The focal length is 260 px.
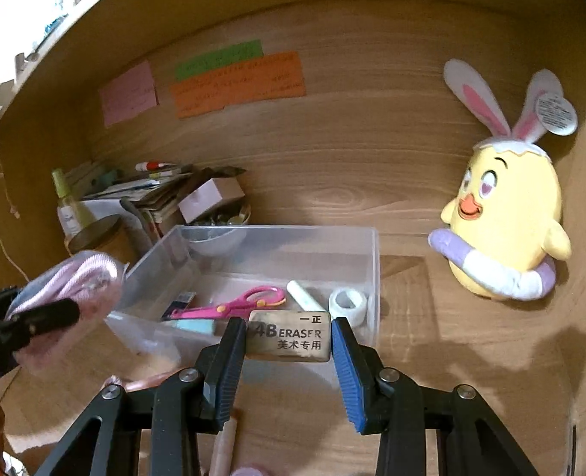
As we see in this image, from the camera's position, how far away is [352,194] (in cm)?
36.9

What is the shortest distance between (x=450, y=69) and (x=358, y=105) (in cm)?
13.2

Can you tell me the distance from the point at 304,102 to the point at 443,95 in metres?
0.18

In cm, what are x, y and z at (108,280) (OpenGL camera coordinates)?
(-14.0, -2.9, -16.4)

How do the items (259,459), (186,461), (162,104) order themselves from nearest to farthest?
(186,461)
(259,459)
(162,104)

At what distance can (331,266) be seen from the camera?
302 mm

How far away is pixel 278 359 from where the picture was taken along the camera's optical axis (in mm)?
108

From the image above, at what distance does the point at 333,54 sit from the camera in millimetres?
271

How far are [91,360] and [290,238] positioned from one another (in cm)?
30.0

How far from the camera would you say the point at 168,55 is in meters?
0.30

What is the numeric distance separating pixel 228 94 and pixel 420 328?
37.9cm

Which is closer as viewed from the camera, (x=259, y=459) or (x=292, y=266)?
(x=259, y=459)

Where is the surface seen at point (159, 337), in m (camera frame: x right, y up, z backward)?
(-0.115, -0.084, -0.196)

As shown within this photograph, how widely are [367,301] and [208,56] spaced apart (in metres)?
0.38

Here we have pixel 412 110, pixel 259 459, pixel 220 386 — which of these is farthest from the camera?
pixel 412 110

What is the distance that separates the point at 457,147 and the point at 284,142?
23.7cm

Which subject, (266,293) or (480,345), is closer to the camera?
(480,345)

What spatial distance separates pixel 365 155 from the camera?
0.33 metres

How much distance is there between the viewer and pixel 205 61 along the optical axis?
1.000 ft

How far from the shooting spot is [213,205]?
0.35 m

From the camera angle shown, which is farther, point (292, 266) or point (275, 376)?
point (292, 266)

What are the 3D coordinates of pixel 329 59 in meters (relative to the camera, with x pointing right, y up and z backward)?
(0.047, 0.226, -0.276)

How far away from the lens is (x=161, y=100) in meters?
0.35
